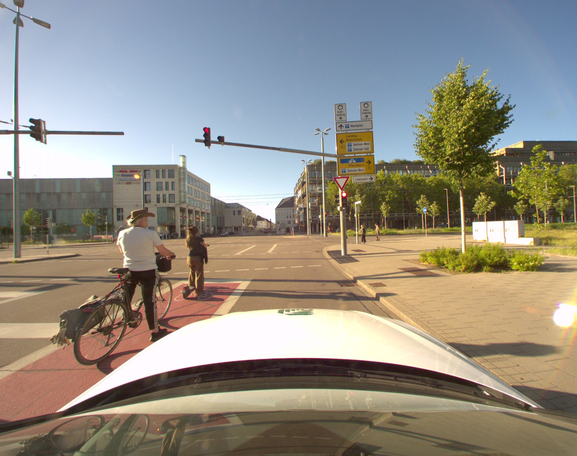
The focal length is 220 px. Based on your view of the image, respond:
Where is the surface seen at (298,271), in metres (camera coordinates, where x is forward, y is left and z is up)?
(7.50, -0.19, -1.53)

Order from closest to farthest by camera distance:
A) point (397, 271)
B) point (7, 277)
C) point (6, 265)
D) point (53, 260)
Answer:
point (397, 271), point (7, 277), point (6, 265), point (53, 260)

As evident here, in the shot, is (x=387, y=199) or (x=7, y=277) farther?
(x=387, y=199)

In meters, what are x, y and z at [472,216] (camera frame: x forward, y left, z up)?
(70.26, -58.70, 3.22)

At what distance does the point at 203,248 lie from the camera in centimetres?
509

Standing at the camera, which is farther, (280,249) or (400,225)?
(400,225)

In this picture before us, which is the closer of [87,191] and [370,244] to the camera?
[370,244]

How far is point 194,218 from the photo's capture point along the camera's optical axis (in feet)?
237

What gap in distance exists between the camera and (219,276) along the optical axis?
22.8 ft

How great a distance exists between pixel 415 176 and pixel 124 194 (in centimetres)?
7952

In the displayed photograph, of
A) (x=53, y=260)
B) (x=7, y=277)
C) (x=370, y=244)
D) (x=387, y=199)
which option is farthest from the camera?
(x=387, y=199)

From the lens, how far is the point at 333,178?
37.2 ft

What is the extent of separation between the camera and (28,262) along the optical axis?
10856 millimetres

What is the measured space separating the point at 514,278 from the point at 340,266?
468 cm

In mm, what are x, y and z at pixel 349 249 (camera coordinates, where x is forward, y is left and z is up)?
(13985, -3672, -1439)

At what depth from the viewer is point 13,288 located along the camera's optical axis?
18.8ft

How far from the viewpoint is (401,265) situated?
25.1ft

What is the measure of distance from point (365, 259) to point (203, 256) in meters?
6.82

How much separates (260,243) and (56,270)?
15032 millimetres

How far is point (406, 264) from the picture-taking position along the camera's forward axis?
302 inches

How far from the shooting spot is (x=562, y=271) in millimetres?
5459

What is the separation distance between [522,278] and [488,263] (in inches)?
46.7

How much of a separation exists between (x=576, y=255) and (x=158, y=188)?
73.2 metres
